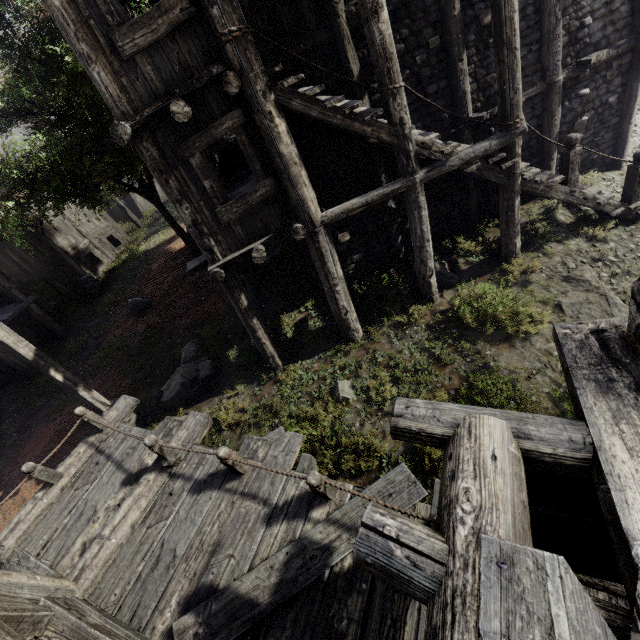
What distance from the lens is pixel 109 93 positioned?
5.14m

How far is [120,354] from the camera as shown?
43.1ft

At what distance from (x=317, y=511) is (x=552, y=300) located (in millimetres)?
6923

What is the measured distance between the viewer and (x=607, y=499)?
1.47 meters

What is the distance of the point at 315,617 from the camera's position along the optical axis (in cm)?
355

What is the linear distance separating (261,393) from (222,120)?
249 inches

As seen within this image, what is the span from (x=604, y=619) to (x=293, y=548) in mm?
3648

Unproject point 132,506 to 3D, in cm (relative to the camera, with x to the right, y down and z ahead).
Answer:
(-303, 302, 518)

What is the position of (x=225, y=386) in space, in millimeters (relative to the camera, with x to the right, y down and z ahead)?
(-2766, 1947, 9367)

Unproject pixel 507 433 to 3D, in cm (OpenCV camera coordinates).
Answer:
(105, 64, 180)

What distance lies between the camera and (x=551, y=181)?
297 inches

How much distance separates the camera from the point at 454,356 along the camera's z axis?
7320 millimetres

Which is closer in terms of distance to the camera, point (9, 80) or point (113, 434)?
point (113, 434)

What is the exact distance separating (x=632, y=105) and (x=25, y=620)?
16.1 m

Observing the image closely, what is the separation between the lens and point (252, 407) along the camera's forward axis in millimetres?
8398

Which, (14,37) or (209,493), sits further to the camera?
(14,37)

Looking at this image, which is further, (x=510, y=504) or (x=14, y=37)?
(x=14, y=37)

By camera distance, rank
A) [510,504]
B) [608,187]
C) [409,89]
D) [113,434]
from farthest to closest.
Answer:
1. [608,187]
2. [113,434]
3. [409,89]
4. [510,504]

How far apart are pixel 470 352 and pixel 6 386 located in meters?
19.5

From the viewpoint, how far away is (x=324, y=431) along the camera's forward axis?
7.28 metres

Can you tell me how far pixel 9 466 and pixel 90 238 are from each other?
1520cm

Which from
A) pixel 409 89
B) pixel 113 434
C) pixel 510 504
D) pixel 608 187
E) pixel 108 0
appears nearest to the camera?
pixel 510 504

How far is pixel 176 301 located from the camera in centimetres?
1462
